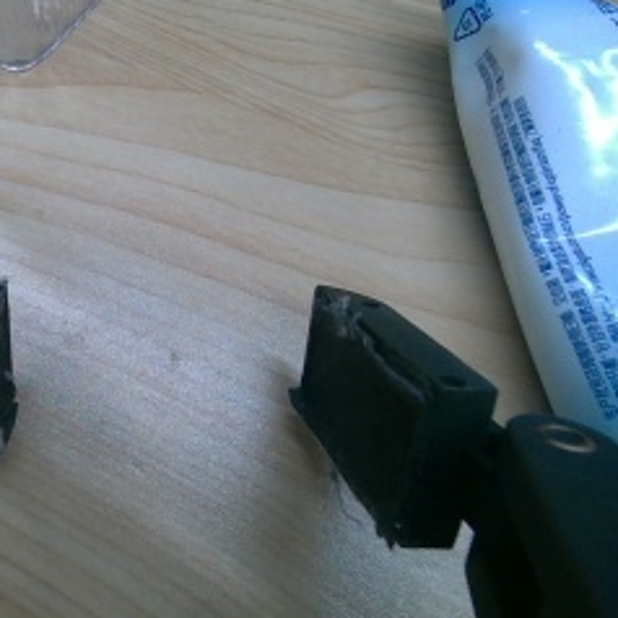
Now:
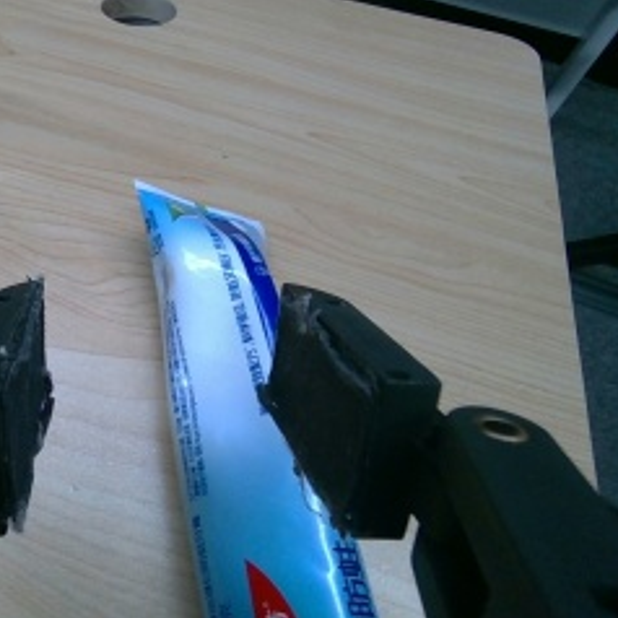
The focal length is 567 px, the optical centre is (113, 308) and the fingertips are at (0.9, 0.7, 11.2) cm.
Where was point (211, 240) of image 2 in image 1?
[595, 7]
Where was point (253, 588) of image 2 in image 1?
out of view
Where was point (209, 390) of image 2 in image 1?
[617, 238]
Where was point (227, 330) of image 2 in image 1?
out of view
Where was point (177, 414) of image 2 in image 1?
[549, 274]
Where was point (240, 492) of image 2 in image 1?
out of view
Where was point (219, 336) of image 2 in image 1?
out of view
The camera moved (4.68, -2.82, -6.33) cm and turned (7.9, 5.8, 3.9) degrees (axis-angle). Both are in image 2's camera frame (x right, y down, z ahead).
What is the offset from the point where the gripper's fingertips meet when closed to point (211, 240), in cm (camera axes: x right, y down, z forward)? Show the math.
Same point in image 1: (595, 7)
Lens distortion: small
With the camera's turn undone = (595, 7) rotated by (-7.9, -5.8, -3.9) degrees = (463, 92)
Shift in x = 463 - 211 = 252 px
Pixels from centre = 463 - 113 = 350 px
Depth = (focal length * move right - pixels from centre * move ahead) / shift = (567 * 4.68 - 350 * (-6.33)) / 252 = (2653.56 - (-2215.5)) / 252 = 4869.06 / 252 = 19.3 cm
Right of the camera = (x - centre x) * depth / focal length = (211 - 113) * 19.3 / 567 = 3.3 cm
Down from the camera = (y - centre y) * depth / focal length = (240 - 308) * 19.3 / 567 = -2.3 cm
From the fingertips = (right, down, depth) - fingertips = (3.3, -2.3, 19.3) - (0.9, 0.7, 11.2) = (2.4, -3.0, 8.1) cm
Between the fingers? no
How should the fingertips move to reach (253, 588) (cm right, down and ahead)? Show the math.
Same point in image 1: out of view, so can't triangulate
Estimated depth: about 13.0 cm
Right of the camera = (x - centre x) * depth / focal length = (253 - 113) * 13.0 / 567 = 3.2 cm
Down from the camera = (y - centre y) * depth / focal length = (588 - 308) * 13.0 / 567 = 6.4 cm
From the fingertips = (right, down, depth) - fingertips = (3.2, 6.4, 13.0) - (0.9, 0.7, 11.2) = (2.3, 5.7, 1.8) cm
Between the fingers? no
